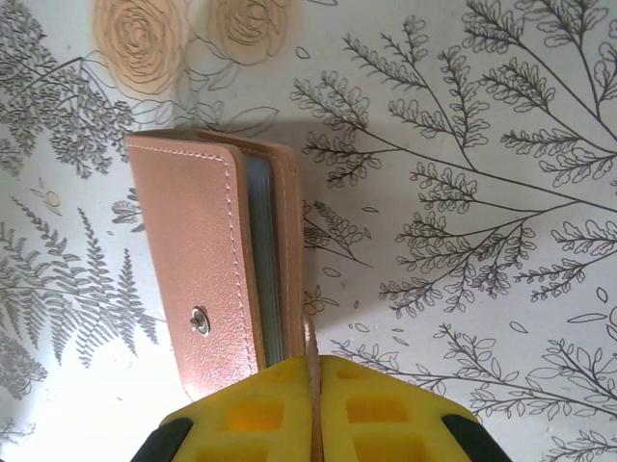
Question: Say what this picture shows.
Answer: A pinkish-brown card holder with a snap button lies on a white surface printed with leafy branches, with yellow gripper fingers at the bottom edge.

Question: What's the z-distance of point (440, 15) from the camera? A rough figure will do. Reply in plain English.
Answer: It's 94 mm away.

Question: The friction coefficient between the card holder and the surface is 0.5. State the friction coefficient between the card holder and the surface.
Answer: The friction coefficient between the card holder and the surface is 0.5.

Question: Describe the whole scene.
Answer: A white surface patterned with dark line drawings of leaves and ferns, plus two orange-tinted flowers at the top, fills the view. A shiny pinkish-brown card holder with pale stitching rests on it, left of centre. Two yellow gripper fingers reach in from the bottom edge.

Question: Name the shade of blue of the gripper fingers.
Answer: They're yellow, not blue.

